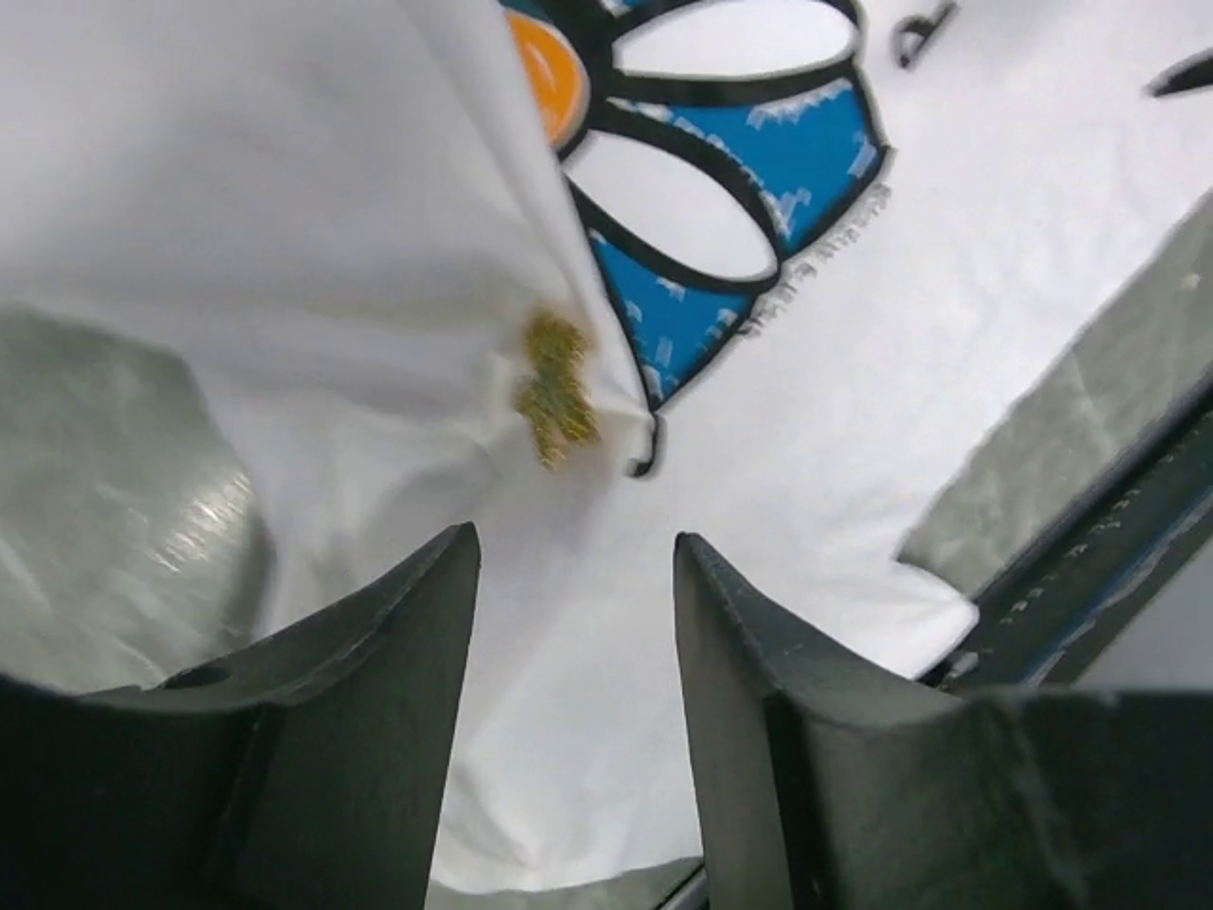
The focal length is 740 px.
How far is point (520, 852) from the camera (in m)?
0.303
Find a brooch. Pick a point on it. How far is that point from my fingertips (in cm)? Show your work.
Where the fingertips would meet: pixel (574, 548), depth ≈ 14.9 cm
Brooch: pixel (554, 389), depth ≈ 20.0 cm
Ahead = object depth - fingertip depth = 20.0 - 14.9 = 5.1 cm
Right of the fingertips ≈ -0.7 cm
Down from the fingertips ≈ -3.7 cm
Straight-line distance = √(ahead² + right² + down²) = √(5.1² + (-0.7)² + (-3.7)²) = 6.3 cm
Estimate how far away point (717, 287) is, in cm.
24.3
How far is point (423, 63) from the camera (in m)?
0.178
